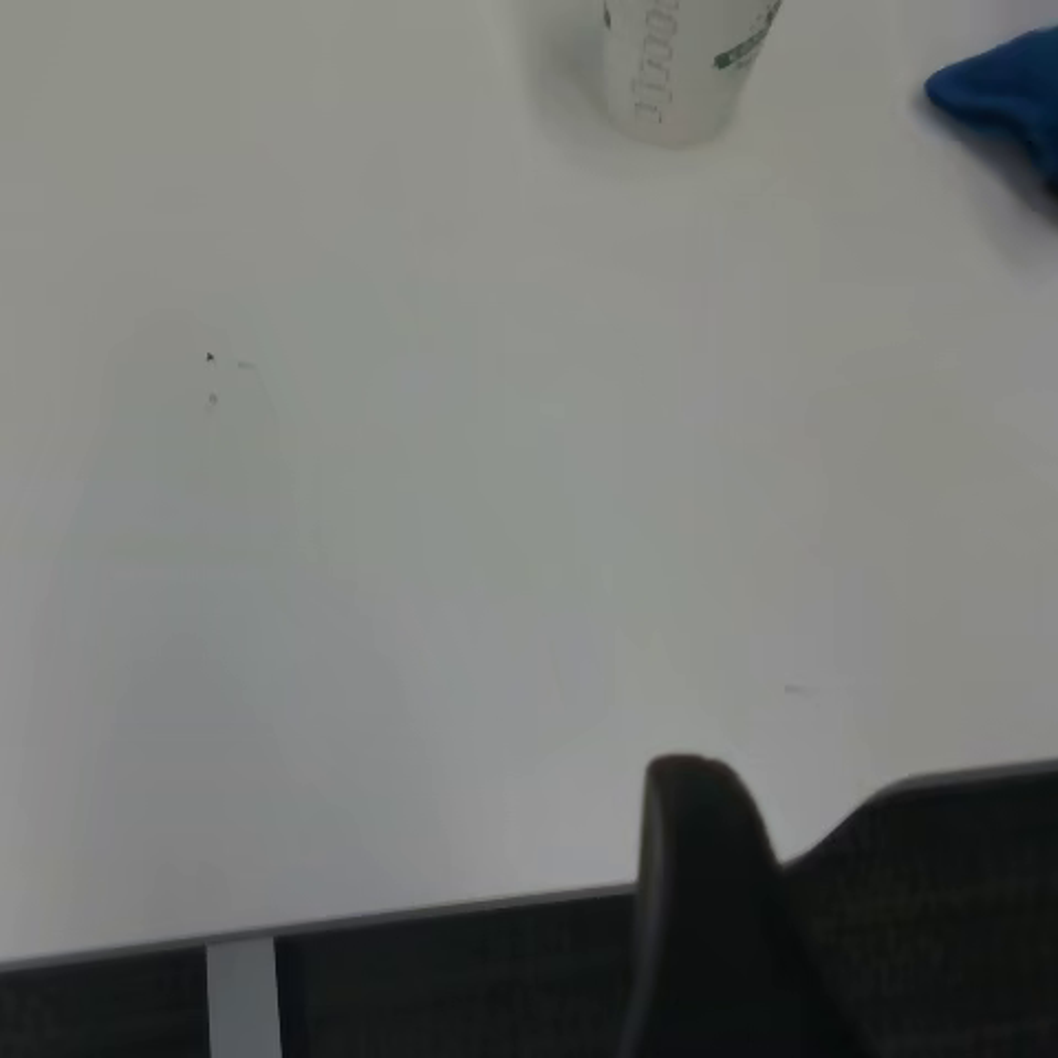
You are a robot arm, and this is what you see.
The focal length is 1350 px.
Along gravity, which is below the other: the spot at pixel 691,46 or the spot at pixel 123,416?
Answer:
It's the spot at pixel 123,416.
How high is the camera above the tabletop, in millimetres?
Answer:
It's 478 millimetres up.
